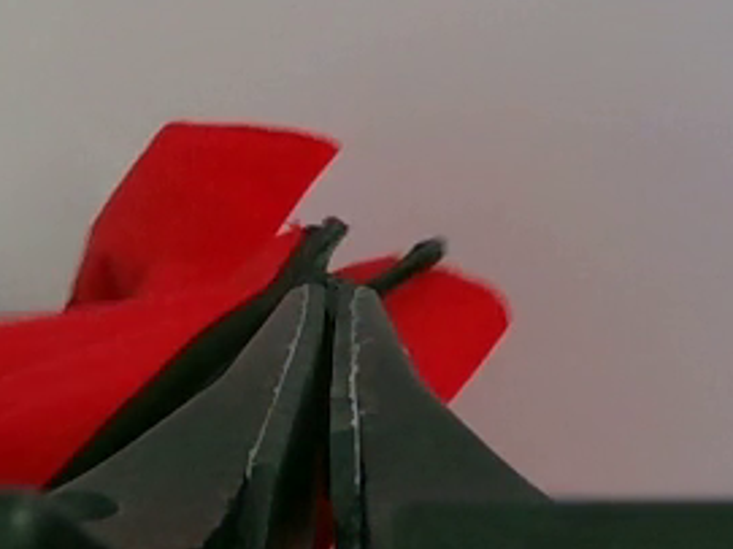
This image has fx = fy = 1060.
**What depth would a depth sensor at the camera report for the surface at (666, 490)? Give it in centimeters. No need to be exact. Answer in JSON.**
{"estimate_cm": 30}

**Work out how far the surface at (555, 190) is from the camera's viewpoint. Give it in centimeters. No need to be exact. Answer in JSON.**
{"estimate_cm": 27}

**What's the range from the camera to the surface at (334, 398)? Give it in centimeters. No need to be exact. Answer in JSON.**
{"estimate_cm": 10}

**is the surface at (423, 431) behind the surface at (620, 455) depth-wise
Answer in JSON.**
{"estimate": false}

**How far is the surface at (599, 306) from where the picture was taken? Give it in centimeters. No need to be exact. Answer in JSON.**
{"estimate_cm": 28}

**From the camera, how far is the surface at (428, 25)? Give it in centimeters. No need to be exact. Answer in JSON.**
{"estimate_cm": 27}

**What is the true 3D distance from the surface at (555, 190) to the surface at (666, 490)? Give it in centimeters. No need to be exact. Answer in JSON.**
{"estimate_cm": 9}

